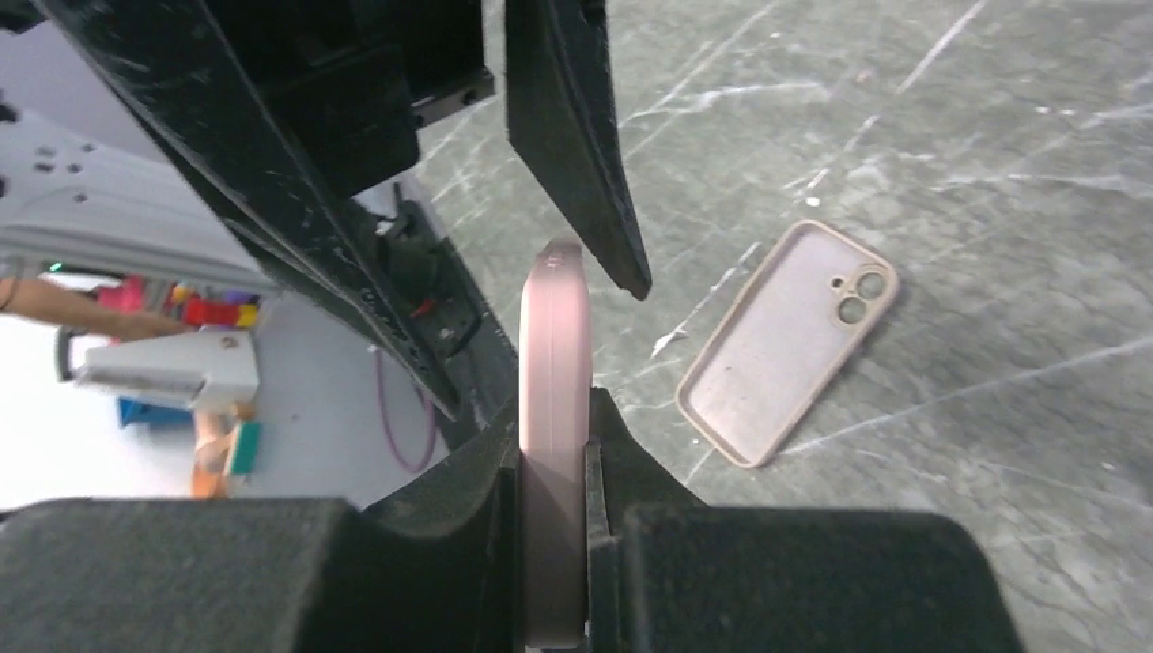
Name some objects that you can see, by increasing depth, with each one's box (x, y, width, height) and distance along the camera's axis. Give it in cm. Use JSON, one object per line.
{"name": "white plastic device", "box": [75, 331, 185, 83], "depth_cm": 81.8}
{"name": "green block", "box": [226, 422, 35, 54], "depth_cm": 83.9}

